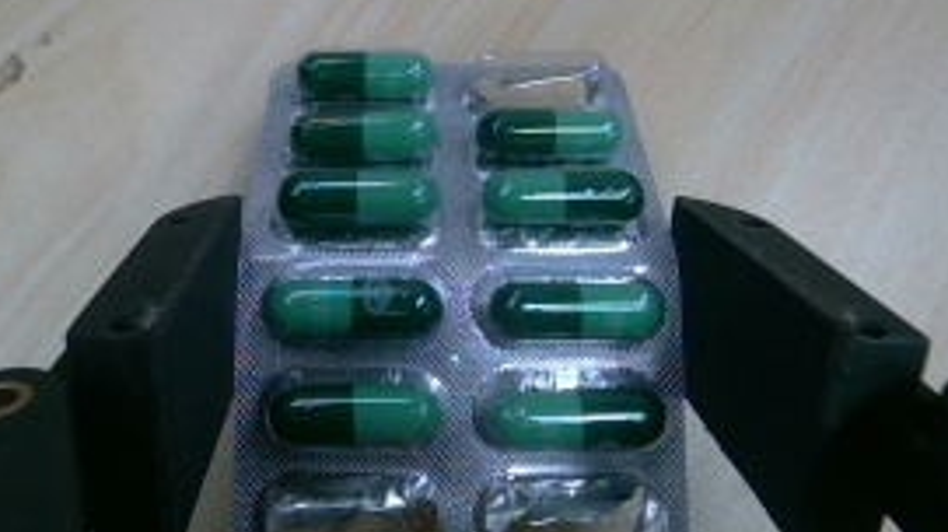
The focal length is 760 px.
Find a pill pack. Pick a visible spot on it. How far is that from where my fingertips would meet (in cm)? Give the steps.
Where the fingertips would meet: at (453, 250), depth ≈ 11.4 cm
Pill pack: at (463, 484), depth ≈ 8.0 cm
Ahead = object depth - fingertip depth = 8.0 - 11.4 = -3.4 cm
Right of the fingertips ≈ -0.2 cm
Down from the fingertips ≈ 2.3 cm
Straight-line distance = √(ahead² + right² + down²) = √((-3.4)² + (-0.2)² + 2.3²) = 4.1 cm
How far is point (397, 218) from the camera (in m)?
0.09
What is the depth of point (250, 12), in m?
0.15
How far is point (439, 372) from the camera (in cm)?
8.2
